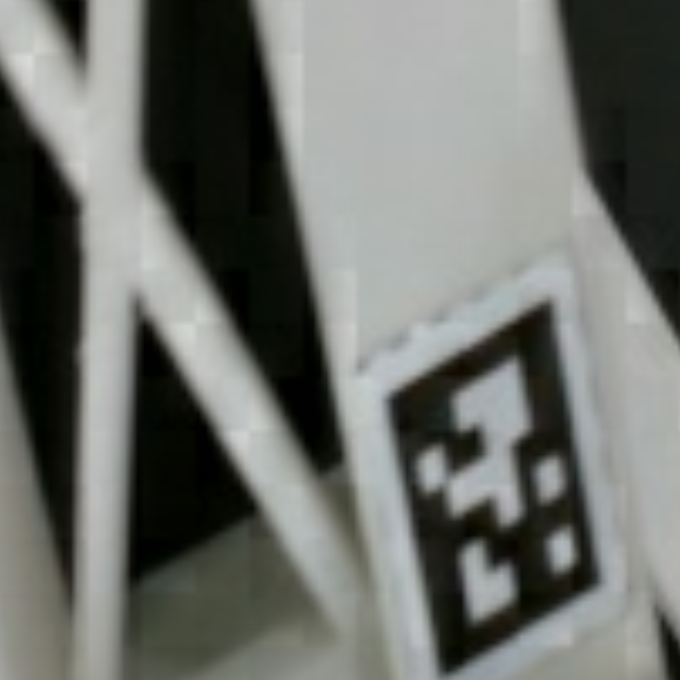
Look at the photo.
Is the point at (x=306, y=515) at less than 23 centimeters from the camera?
[A] Yes
[B] No
Answer: [A] Yes
Work out how far the point at (x=279, y=151) is from the camera's viewpoint.
[A] 10.7 centimeters
[B] 41.6 centimeters
[C] 5.4 centimeters
[D] 21.1 centimeters
Answer: [D] 21.1 centimeters
Where along the depth axis is the point at (x=414, y=138), counting from the camera?
[A] 6.9 centimeters
[B] 11.2 centimeters
Answer: [B] 11.2 centimeters
Depth of the point at (x=427, y=387) from the viewer?
[A] 16.3 centimeters
[B] 11.5 centimeters
Answer: [B] 11.5 centimeters
Work out how far the point at (x=393, y=37) is from the camera's viewpoint.
[A] 23.1 centimeters
[B] 11.1 centimeters
Answer: [B] 11.1 centimeters
Depth reading at the point at (x=313, y=582)?
[A] 24.7 centimeters
[B] 48.9 centimeters
[C] 12.5 centimeters
[D] 96.7 centimeters
Answer: [C] 12.5 centimeters
What's the straight distance from the point at (x=279, y=151) over to the point at (x=548, y=239)?
[A] 5.5 centimeters
[B] 10.3 centimeters
Answer: [B] 10.3 centimeters
